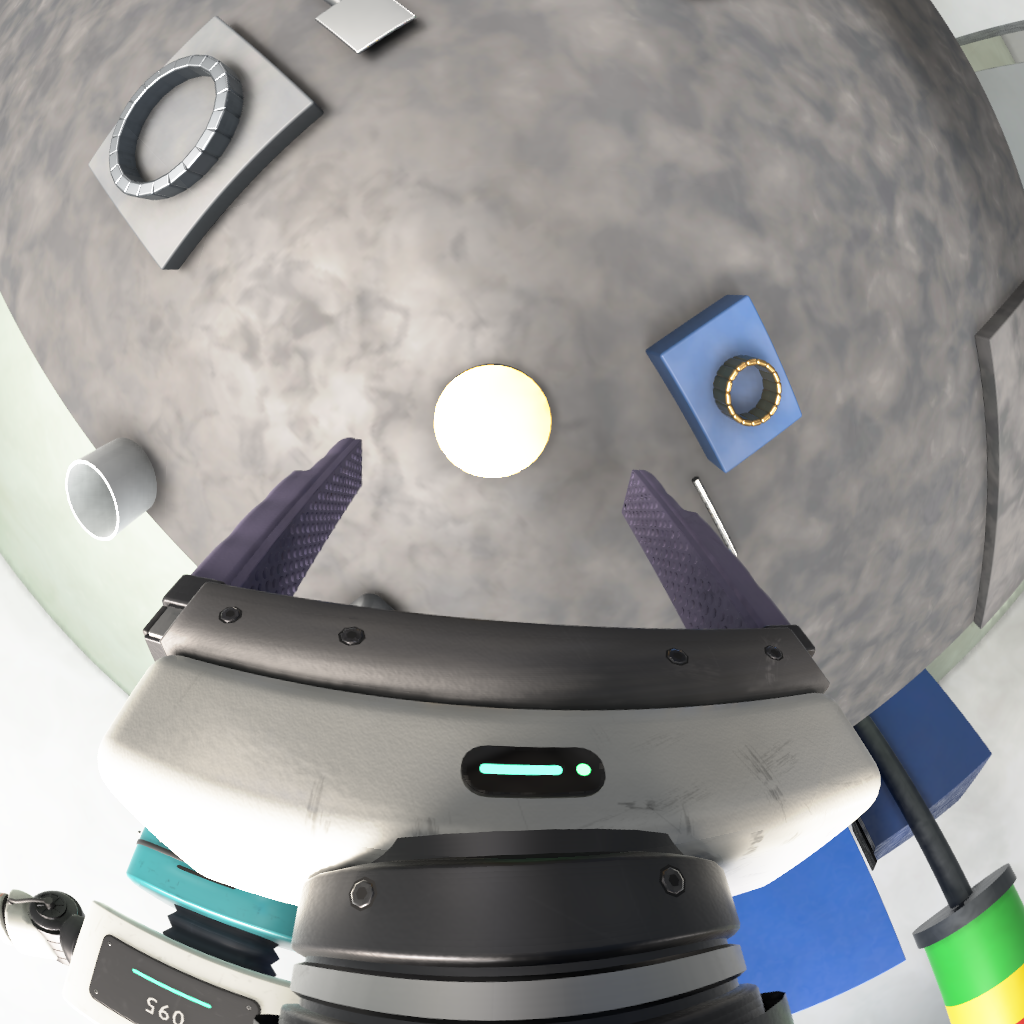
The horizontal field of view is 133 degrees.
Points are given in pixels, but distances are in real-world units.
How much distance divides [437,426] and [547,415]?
6.6 cm

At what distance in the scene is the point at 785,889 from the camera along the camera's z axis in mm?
646

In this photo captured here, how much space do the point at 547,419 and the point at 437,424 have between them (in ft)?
0.216

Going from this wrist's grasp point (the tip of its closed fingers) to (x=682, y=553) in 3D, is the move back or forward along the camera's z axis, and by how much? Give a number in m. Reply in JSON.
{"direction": "back", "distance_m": 0.060}

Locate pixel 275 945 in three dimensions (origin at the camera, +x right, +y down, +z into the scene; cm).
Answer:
(-29.8, 54.7, 30.2)

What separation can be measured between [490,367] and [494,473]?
6.6 centimetres

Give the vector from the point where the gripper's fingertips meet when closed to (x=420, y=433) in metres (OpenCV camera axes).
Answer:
(-0.050, -0.032, 0.060)

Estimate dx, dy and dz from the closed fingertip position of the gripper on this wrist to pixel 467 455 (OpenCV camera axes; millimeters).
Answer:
(-20, -18, 60)

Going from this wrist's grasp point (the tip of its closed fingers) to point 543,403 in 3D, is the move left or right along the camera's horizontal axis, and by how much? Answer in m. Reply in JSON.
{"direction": "right", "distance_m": 0.026}

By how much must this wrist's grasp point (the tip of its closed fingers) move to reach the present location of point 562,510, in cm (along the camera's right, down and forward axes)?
(4.1, 1.6, 8.8)

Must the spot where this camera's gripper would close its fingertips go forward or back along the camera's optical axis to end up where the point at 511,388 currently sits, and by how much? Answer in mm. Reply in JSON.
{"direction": "forward", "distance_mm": 43}

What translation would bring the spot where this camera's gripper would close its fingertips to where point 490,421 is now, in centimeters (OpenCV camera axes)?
(-0.5, -3.7, 5.1)

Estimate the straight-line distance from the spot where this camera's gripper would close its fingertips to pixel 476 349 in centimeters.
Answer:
8.9

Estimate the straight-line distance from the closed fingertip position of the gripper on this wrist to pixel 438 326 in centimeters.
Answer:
10.3

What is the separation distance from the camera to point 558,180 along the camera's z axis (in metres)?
0.202

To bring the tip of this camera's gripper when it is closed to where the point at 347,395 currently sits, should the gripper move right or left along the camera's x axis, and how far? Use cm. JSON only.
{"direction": "left", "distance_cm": 9.5}

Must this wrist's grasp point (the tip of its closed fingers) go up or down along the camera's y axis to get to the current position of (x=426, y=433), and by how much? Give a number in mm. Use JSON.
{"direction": "up", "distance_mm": 32}

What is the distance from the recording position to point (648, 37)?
151 mm

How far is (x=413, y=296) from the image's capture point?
231mm

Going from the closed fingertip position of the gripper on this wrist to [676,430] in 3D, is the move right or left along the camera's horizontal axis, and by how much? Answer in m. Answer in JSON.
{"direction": "right", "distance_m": 0.116}
